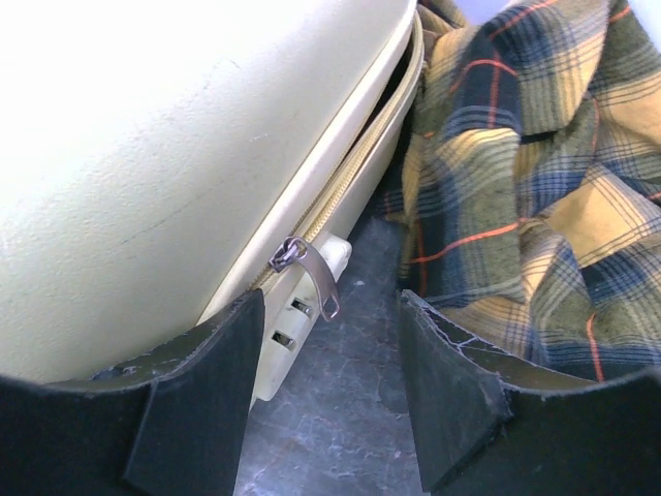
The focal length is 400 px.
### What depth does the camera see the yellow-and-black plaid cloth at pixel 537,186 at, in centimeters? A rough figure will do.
The camera is 20 centimeters from the yellow-and-black plaid cloth at pixel 537,186.

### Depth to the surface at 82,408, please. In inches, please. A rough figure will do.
2 inches or so.

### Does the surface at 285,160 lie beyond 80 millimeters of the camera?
yes

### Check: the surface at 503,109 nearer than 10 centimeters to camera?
no

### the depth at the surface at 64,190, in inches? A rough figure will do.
It's 3 inches away.

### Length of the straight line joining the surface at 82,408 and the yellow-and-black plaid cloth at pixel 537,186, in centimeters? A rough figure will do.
I get 21 centimeters.

